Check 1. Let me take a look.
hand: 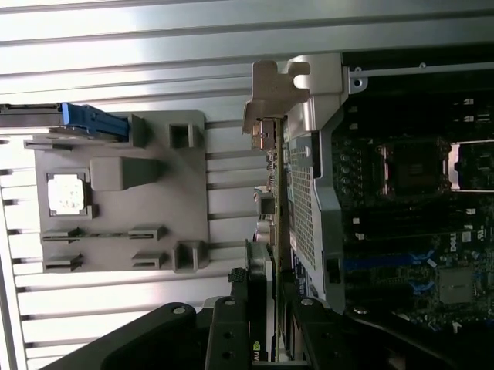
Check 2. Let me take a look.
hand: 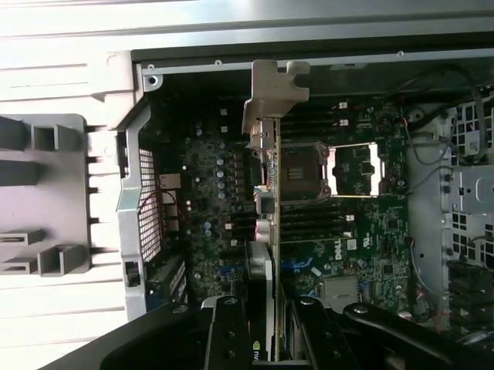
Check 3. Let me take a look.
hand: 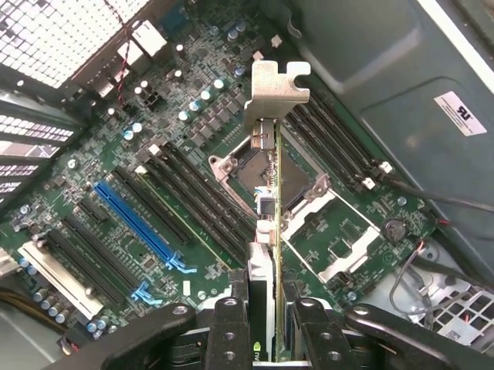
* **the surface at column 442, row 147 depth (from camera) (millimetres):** 206
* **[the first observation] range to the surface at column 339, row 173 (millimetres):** 383
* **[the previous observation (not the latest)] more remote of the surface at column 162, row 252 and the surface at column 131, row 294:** surface at column 162, row 252
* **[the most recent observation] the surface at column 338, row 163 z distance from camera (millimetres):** 275
